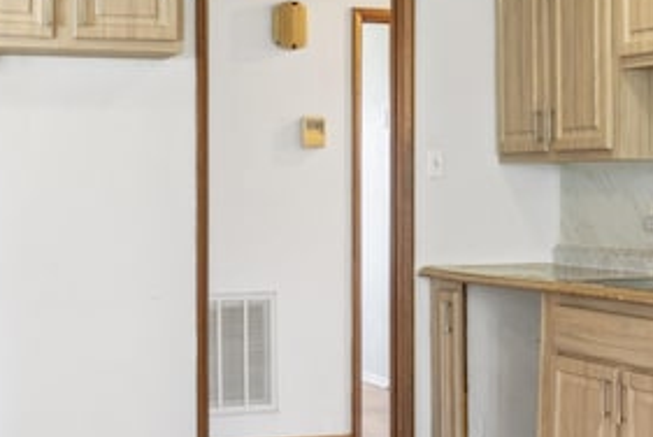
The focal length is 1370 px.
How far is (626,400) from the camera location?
4172 millimetres

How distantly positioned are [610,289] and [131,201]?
179cm

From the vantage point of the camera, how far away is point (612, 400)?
4.25 m

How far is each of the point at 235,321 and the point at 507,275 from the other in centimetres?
183

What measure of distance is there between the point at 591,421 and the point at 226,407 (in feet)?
7.94

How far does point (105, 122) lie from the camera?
4.98m

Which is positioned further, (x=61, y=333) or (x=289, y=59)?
(x=289, y=59)

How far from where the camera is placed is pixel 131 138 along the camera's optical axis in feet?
16.5

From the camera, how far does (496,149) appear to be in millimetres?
5589

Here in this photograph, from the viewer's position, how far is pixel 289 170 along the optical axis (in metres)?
6.47

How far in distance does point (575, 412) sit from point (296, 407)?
2.25 metres

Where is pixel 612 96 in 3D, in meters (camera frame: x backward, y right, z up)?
(-4.80, 1.00, 0.43)

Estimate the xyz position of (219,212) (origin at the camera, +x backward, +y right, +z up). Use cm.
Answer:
(-636, -49, 3)

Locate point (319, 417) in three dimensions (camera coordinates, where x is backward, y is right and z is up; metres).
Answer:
(-6.52, -0.03, -0.94)

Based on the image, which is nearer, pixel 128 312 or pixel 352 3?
pixel 128 312

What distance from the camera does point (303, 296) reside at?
6.49 meters

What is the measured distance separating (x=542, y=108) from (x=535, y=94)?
2.9 inches

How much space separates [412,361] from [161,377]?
1.05 m

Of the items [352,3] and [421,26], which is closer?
[421,26]

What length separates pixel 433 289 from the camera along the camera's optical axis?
5477mm

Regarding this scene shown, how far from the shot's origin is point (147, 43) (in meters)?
4.77
